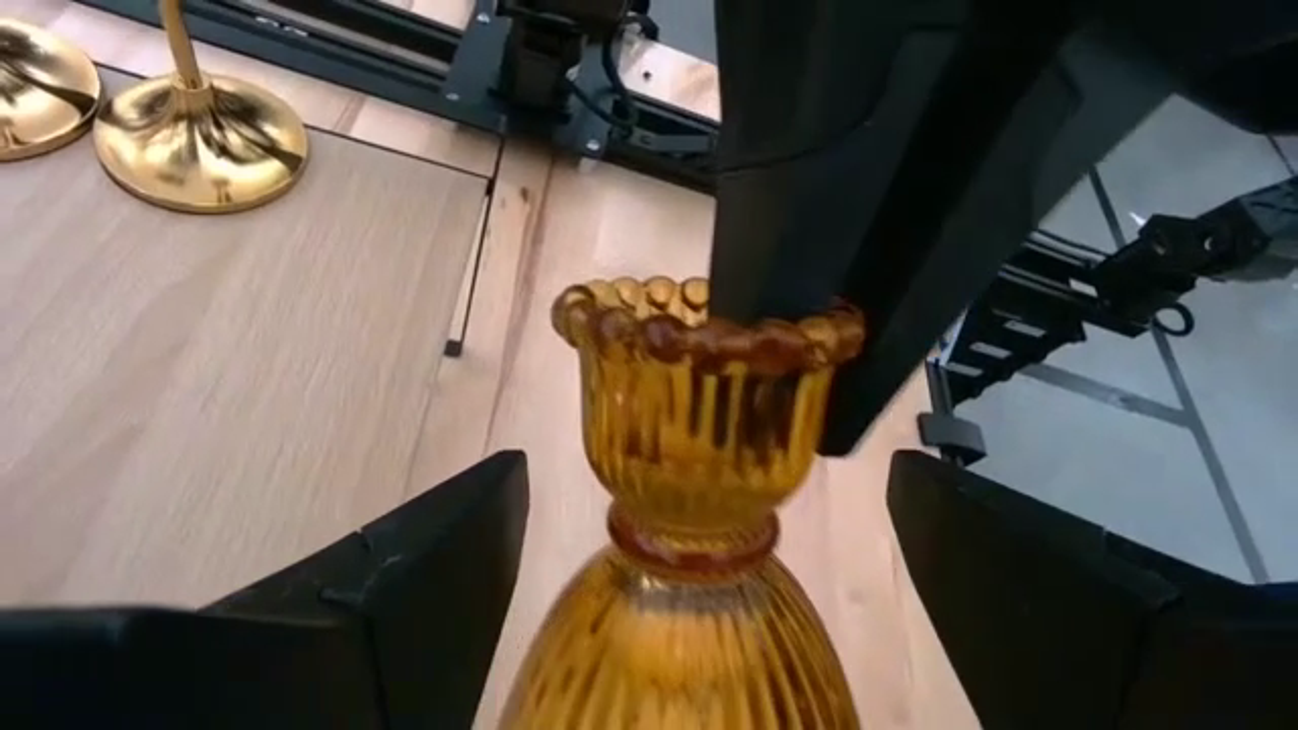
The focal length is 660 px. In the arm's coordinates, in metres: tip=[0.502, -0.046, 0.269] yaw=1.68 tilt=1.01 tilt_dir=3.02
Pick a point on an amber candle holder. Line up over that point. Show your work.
Amber candle holder: pixel (682, 645)
Spot straight below the gripper: (715, 485)
Error right in the image ≈ -0.010 m
Error up in the image ≈ -0.028 m
Image right, in the arm's axes = (cos(yaw), sin(yaw)) = (cos(1.68), sin(1.68)) = (-0.109, 0.994)
Image up, in the arm's axes = (-sin(yaw), cos(yaw)) = (-0.994, -0.109)
Move = error right × image right + error up × image up = -0.010 × (-0.109, 0.994) + (-0.028) × (-0.994, -0.109) = (0.029, -0.007) m
Target = tip + move = (0.502, -0.046) + (0.029, -0.007) = (0.531, -0.053) m
Length of the move = √(0.029² + (-0.007)²) = 0.030 m
Already lined up (within 0.02 m)? 0.030 ≥ 0.02, so no
